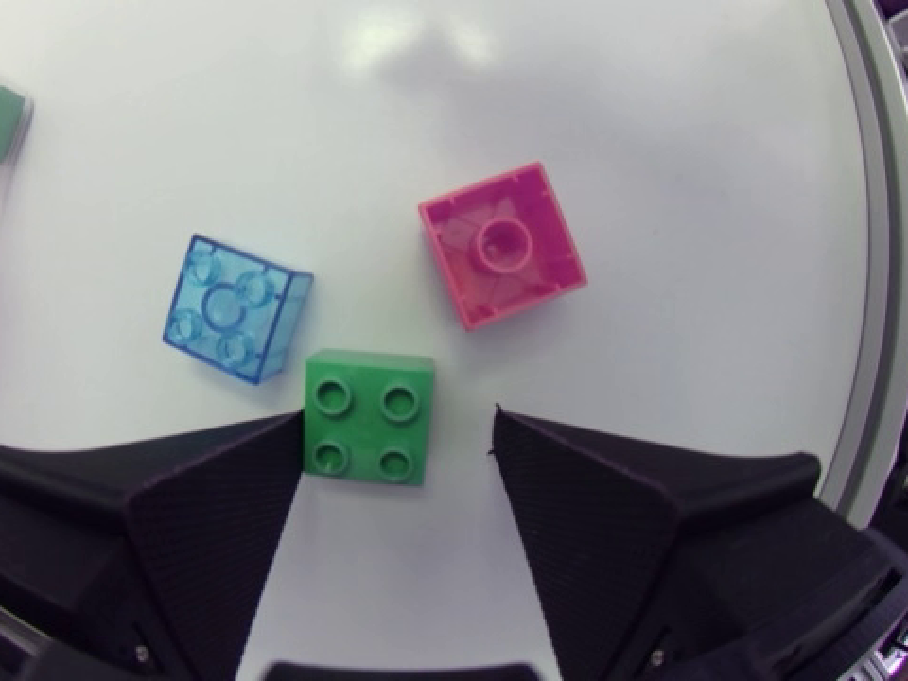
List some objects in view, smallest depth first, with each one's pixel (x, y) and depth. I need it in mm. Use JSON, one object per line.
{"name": "pink toy brick", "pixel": [502, 244], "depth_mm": 100}
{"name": "green toy brick", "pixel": [366, 415], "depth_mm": 102}
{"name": "translucent blue toy brick", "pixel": [233, 311], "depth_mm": 103}

